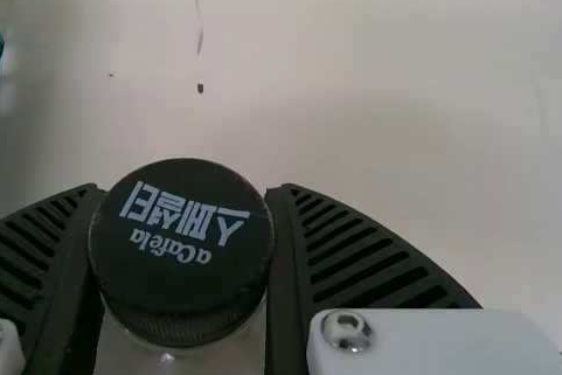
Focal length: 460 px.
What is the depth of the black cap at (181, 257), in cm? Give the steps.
Actual size ≈ 4.1 cm
Edges: (181, 159), (181, 346)
Size in the image = 346 - 159 = 187 px
Depth = focal length * actual size / size in the image = 460 * 4.1 / 187 = 10.1 cm
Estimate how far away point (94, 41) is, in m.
0.303
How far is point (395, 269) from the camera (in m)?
0.087
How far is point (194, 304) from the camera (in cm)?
8.7
